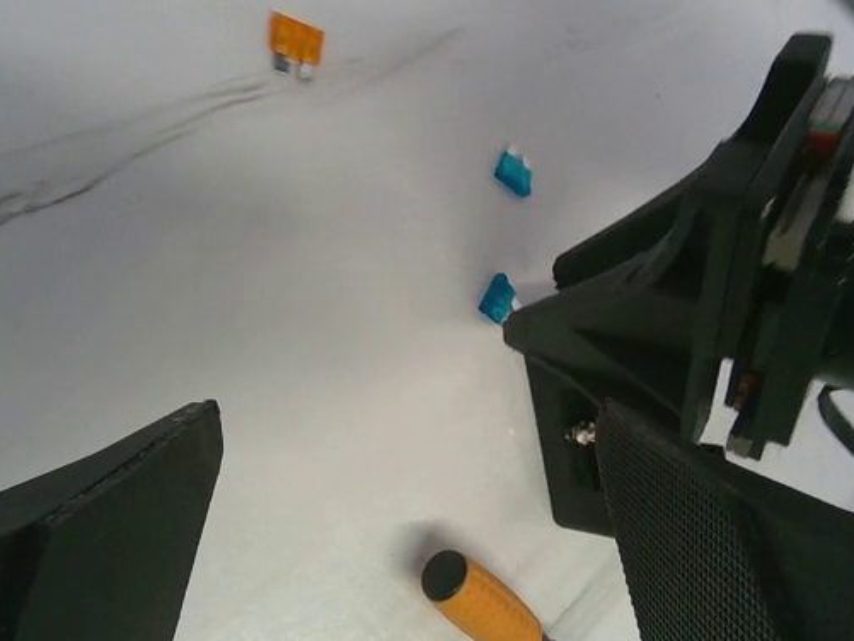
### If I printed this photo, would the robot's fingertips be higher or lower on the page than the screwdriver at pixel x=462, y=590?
Higher.

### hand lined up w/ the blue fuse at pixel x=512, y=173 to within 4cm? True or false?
False.

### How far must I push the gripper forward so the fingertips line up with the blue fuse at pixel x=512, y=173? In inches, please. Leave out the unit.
5.9

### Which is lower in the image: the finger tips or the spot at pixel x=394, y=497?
The spot at pixel x=394, y=497.

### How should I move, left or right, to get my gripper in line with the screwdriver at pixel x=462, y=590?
right

